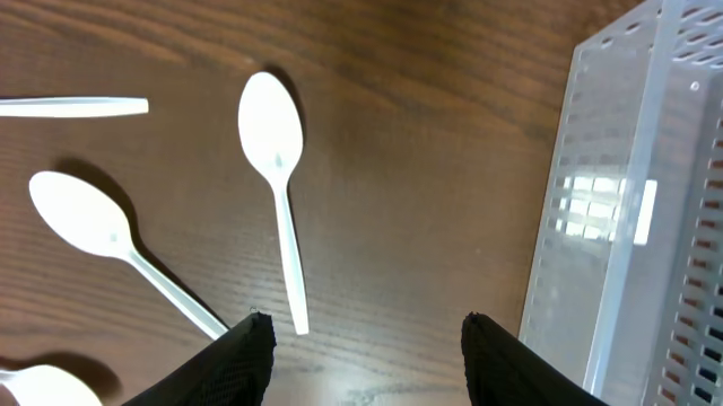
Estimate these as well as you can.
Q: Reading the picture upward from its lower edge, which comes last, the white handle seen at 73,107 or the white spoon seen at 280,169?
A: The white handle.
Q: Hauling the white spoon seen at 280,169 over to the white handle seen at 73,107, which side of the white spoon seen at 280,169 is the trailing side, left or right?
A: Right.
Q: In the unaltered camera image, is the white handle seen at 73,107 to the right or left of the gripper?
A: Left.
